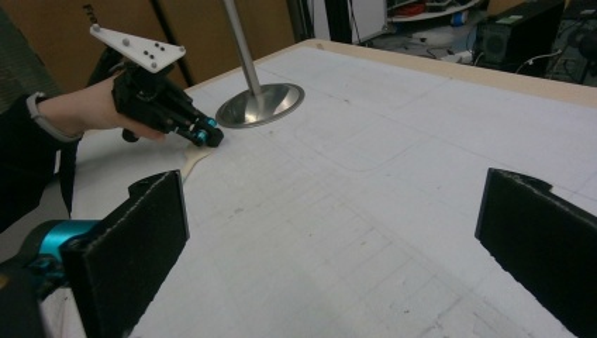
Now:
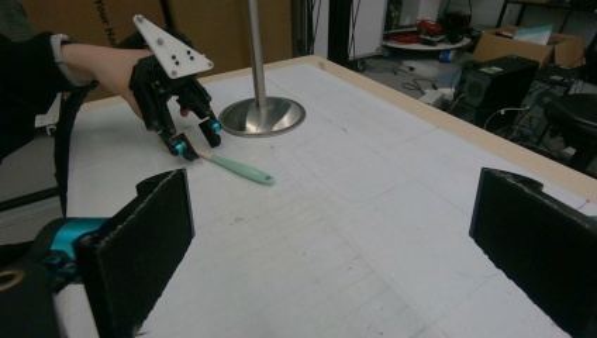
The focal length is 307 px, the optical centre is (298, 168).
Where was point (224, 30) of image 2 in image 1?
[225, 38]
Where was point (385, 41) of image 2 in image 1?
[390, 18]
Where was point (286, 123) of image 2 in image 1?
[285, 106]
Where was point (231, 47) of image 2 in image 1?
[235, 54]
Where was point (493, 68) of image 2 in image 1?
[512, 17]
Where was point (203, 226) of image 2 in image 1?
[201, 222]
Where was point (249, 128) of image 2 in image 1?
[248, 119]
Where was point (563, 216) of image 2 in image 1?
on the gripper
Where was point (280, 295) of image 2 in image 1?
[287, 283]
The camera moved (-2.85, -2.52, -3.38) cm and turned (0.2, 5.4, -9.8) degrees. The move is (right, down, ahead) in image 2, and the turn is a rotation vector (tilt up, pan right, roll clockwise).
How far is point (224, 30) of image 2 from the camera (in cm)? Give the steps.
Same point in image 1: (225, 38)
Lens distortion: small
Without the rotation = (225, 38) rotated by (-0.2, -5.4, 9.8) degrees = (218, 23)
Parallax in y = 23 − 30 = -7 px, too small to triangulate
Depth by eye ≈ 194.4 cm
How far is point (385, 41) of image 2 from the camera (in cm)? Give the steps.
Same point in image 1: (390, 18)
Lens distortion: small
Without the rotation = (390, 18) rotated by (-0.2, -5.4, 9.8) degrees = (382, 38)
Parallax in x = 382 − 385 = -3 px, too small to triangulate
Depth by eye ≈ 327.1 cm
